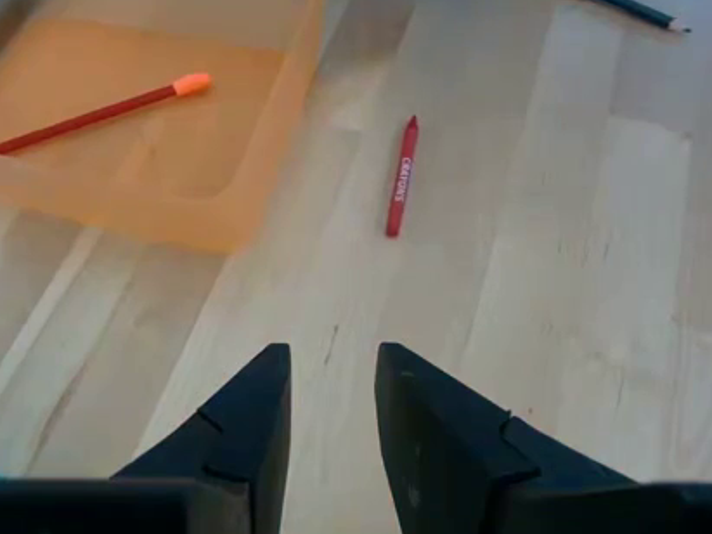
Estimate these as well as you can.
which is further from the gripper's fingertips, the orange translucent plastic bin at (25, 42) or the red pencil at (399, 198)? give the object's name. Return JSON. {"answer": "orange translucent plastic bin"}
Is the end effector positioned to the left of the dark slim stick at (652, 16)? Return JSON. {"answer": true}
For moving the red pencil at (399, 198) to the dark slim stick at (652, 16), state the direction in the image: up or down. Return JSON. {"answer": "up"}
